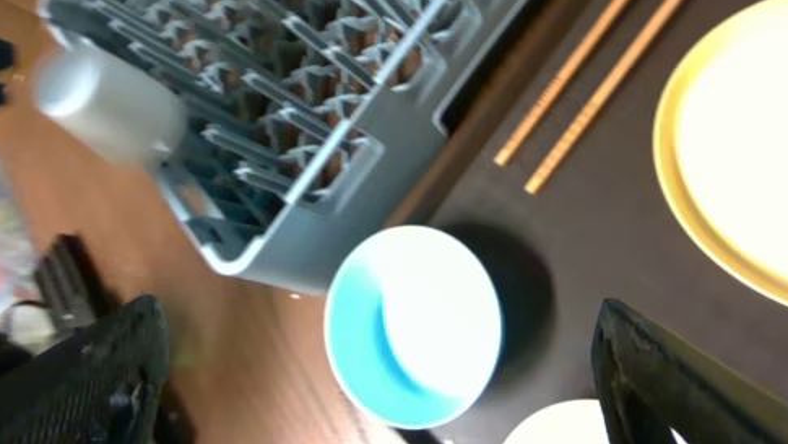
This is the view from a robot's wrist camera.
> What is the Euclidean distance from the gripper fingertips to the light-blue bowl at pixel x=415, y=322? Reply in plain English.
Estimated at 28.7 centimetres.
> Along the approach axis only, how far from the fingertips to the pale-yellow plate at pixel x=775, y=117? Reply in plain English.
Around 20.8 centimetres to go.
> left or right of the gripper, the pale-yellow plate? Reply in plain English.
My answer: right.
